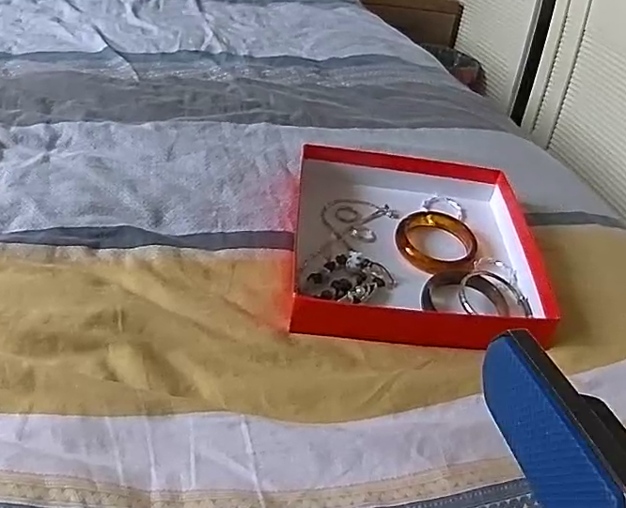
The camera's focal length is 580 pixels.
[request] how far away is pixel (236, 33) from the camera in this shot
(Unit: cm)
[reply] 92 centimetres
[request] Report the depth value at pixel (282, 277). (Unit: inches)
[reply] 18 inches
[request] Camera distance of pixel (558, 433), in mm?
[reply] 90 millimetres
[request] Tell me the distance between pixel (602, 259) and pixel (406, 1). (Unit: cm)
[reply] 151 centimetres
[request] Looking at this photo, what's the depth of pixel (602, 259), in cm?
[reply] 53 centimetres
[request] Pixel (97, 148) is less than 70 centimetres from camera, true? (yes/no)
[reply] yes
